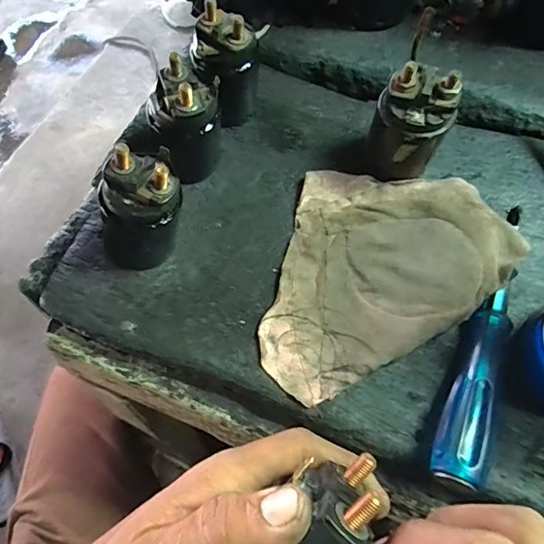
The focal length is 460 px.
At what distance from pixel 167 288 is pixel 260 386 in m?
0.090

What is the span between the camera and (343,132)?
1.226 feet

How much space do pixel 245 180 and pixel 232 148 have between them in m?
0.032

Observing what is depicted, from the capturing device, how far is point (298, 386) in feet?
0.938

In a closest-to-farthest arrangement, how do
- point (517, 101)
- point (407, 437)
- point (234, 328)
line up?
point (407, 437)
point (234, 328)
point (517, 101)

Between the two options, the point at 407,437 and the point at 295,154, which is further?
the point at 295,154

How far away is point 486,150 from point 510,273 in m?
0.118

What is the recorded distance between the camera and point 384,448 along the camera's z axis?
27.3 centimetres

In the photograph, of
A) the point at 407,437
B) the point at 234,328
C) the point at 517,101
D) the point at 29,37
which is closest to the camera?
the point at 407,437

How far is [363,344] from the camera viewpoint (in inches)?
11.57

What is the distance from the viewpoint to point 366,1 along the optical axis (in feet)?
1.255

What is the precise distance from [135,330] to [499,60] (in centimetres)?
37.2

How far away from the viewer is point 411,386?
29.2cm

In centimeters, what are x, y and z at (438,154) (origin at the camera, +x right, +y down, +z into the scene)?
(12.9, -9.3, 36.8)

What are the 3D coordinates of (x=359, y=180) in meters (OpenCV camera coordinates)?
(0.065, -0.070, 0.352)

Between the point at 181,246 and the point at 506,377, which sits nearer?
the point at 506,377

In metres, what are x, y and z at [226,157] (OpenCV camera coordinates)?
(-0.037, -0.092, 0.361)

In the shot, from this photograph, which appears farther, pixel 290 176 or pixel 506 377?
pixel 290 176

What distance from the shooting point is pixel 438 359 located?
30.1cm

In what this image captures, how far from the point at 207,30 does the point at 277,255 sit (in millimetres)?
164

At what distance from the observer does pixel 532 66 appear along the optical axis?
396 millimetres

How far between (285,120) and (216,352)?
0.199 metres

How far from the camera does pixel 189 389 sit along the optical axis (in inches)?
11.96
